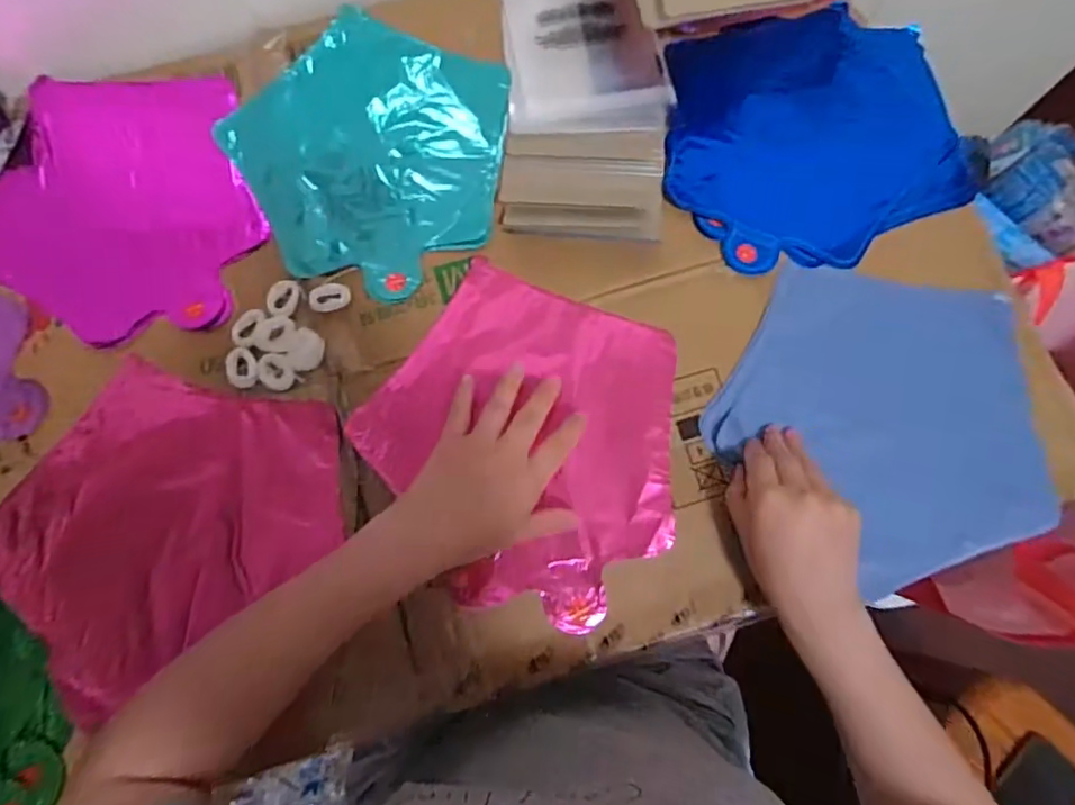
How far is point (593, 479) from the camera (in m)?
0.454
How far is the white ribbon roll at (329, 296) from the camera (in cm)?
47.9
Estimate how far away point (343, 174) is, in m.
0.517
